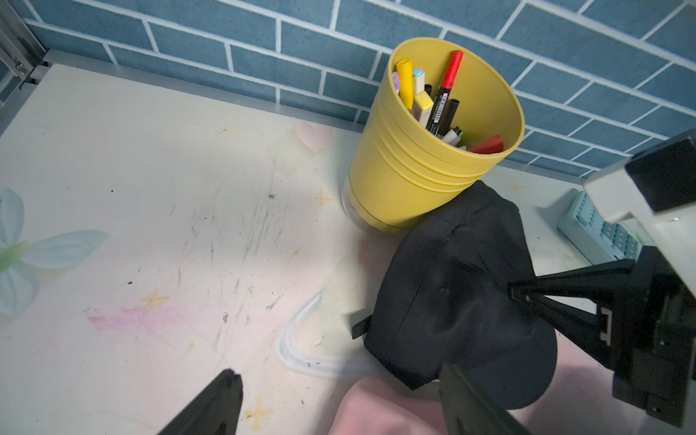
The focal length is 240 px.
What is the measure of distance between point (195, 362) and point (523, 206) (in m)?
0.485

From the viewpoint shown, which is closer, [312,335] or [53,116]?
[312,335]

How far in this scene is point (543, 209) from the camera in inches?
15.91

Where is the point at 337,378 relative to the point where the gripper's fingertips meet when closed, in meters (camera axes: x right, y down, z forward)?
(-0.002, 0.083, 0.144)

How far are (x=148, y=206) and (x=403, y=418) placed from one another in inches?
12.09

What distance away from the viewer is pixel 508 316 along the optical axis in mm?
205

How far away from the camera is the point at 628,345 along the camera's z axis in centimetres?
14.4

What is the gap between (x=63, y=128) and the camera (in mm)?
270

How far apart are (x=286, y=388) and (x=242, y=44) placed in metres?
0.377

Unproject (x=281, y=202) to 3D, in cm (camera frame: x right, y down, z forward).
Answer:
(-7.2, -3.4, 29.7)

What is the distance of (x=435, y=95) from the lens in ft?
0.793

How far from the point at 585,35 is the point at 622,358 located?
319mm

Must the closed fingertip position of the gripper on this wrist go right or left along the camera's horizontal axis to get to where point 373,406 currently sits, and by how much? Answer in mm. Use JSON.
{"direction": "right", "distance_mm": 27}

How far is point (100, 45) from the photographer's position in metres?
0.312

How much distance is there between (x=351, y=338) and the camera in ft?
0.839

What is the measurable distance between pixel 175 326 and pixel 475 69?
0.351m

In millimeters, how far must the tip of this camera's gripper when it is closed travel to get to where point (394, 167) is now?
153

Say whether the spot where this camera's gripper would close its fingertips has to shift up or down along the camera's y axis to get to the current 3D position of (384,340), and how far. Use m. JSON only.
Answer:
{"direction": "down", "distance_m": 0.040}

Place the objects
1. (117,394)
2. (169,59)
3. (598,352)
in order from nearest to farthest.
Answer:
(598,352)
(117,394)
(169,59)

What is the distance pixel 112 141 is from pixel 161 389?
25.6 centimetres

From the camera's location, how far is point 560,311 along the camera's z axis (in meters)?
0.176

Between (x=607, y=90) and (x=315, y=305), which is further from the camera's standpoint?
(x=607, y=90)

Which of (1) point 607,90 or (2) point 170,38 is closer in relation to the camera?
(2) point 170,38

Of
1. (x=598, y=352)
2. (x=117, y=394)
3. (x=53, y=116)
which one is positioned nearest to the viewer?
(x=598, y=352)

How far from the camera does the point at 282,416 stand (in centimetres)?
21.8

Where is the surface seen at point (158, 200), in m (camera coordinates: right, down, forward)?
(-0.196, -0.033, 0.264)

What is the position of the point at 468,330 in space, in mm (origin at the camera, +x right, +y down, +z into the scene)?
(105, 75, 200)
